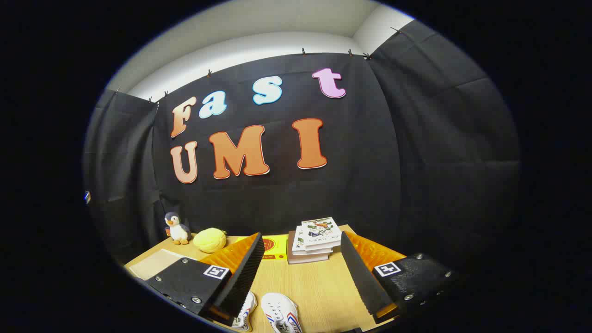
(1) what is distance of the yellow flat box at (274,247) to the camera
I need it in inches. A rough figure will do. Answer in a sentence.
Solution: The z-distance from the camera to the yellow flat box at (274,247) is 22 in.
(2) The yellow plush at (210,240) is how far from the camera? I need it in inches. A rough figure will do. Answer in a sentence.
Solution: In camera coordinates, the yellow plush at (210,240) has a depth of 21 in.
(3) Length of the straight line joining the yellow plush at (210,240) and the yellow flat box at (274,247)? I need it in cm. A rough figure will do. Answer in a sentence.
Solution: The distance of the yellow plush at (210,240) from the yellow flat box at (274,247) is about 30 cm.
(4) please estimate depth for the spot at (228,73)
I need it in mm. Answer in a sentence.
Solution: From the lens, the spot at (228,73) is about 795 mm away.
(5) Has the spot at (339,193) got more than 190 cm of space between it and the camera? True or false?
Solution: False
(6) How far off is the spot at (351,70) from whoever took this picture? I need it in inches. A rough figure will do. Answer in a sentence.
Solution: The distance between the lens and the spot at (351,70) is 31 in.
